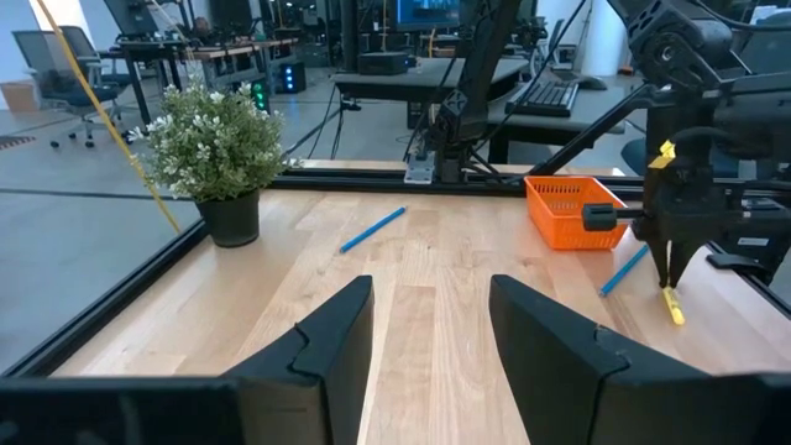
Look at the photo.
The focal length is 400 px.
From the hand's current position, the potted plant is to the left.
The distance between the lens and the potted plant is 46.8cm.
